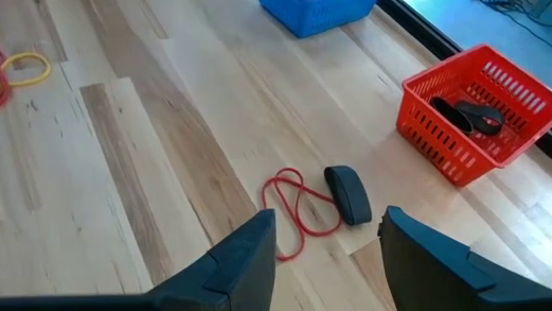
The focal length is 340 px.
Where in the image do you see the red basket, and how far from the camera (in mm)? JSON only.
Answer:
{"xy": [481, 110], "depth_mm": 352}

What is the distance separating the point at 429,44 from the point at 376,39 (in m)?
0.073

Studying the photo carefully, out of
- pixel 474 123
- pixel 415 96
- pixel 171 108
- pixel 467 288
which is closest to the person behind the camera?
pixel 467 288

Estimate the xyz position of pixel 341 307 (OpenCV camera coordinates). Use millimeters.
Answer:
(46, 106, 235)

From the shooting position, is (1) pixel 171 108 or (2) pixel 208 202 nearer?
(2) pixel 208 202

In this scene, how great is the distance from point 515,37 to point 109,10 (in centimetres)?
269.8

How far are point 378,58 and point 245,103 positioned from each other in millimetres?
189

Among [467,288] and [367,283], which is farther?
[367,283]

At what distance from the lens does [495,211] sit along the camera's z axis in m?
0.303

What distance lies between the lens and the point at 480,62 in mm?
372

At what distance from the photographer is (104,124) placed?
30.4 cm

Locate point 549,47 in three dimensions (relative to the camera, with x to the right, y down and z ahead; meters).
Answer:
(1.897, -0.752, 2.255)

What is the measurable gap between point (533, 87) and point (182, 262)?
37.7cm

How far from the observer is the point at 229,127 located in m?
0.321

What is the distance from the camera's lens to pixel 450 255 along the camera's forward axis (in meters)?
0.069

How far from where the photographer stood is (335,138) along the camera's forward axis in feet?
1.086

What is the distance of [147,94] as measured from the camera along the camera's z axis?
33.2 centimetres

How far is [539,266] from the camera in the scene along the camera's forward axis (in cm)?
27.3
